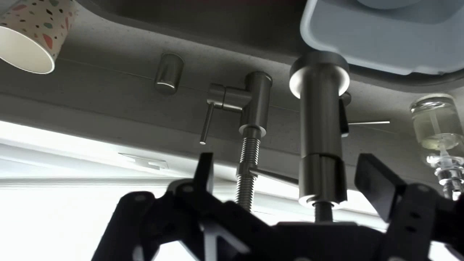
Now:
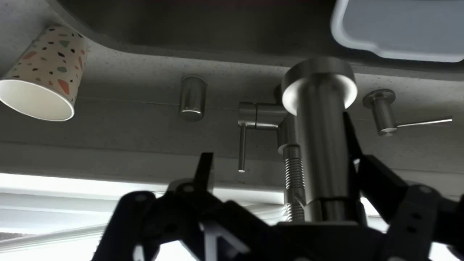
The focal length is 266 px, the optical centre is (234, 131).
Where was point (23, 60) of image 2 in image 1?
[12, 11]
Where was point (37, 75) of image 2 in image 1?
[24, 26]
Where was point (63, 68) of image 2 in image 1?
[49, 25]
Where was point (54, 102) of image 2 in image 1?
[37, 55]
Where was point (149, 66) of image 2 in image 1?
[132, 38]
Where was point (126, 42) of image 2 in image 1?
[113, 11]
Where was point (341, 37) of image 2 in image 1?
[308, 37]
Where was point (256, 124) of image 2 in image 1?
[223, 104]
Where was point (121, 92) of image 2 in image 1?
[104, 60]
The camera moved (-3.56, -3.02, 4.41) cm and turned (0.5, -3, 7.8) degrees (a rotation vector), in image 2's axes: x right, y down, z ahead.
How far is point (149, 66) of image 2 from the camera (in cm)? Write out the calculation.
In image 1: (132, 38)
Lens distortion: small
Corrected for the turn = (132, 38) rotated by (-0.5, 3, -7.8) degrees = (137, 56)
Parallax in x = 137 - 149 = -12 px
Pixels from centre = 137 - 234 = -97 px
Depth = (focal length × move right - pixels from centre × move ahead) / parallax = (266 × (-3.56) - (-97) × 4.41) / (-12) = (-946.96 - (-427.77)) / (-12) = -519.19 / (-12) = 43.3 cm
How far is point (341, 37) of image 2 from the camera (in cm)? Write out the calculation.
In image 1: (308, 37)
Lens distortion: small
Corrected for the turn = (308, 37) rotated by (-0.5, 3, -7.8) degrees = (309, 28)
Parallax in x = 309 - 341 = -32 px
Pixels from centre = 309 - 234 = 75 px
Depth = (focal length × move right - pixels from centre × move ahead) / parallax = (266 × (-3.56) - 75 × 4.41) / (-32) = (-946.96 - 330.75) / (-32) = -1277.71 / (-32) = 39.9 cm
